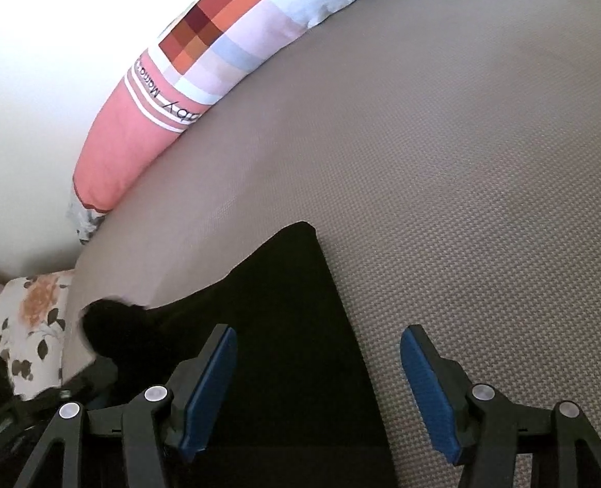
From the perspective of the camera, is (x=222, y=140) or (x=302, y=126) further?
(x=222, y=140)

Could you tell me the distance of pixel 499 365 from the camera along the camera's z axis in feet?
0.422

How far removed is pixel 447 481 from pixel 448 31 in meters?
0.358

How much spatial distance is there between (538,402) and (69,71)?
29.42 inches

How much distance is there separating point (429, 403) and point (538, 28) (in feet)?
1.019

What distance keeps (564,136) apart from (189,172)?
0.428 meters

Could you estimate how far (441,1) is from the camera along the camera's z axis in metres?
0.260

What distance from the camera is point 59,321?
2.031 feet

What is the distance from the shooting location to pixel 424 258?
178 mm

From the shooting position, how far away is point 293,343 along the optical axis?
0.647ft

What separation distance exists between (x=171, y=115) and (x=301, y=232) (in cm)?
37.1

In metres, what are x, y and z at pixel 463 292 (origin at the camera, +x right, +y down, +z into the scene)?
(0.088, 0.026, 0.156)

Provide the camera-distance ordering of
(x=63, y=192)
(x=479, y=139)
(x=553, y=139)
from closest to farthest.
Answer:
(x=553, y=139)
(x=479, y=139)
(x=63, y=192)

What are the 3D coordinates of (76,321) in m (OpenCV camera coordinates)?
(-0.494, 0.165, 0.559)

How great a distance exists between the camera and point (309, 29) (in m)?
0.398

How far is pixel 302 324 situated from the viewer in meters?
0.199

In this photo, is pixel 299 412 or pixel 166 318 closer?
pixel 299 412

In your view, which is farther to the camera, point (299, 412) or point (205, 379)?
point (299, 412)

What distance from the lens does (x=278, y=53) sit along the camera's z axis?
1.380ft

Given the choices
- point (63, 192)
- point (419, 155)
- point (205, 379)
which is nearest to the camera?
point (205, 379)

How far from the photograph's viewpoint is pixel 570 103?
0.144 metres

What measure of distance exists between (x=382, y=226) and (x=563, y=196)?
4.72 inches

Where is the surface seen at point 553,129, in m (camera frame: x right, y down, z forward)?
(0.163, -0.076, 0.149)
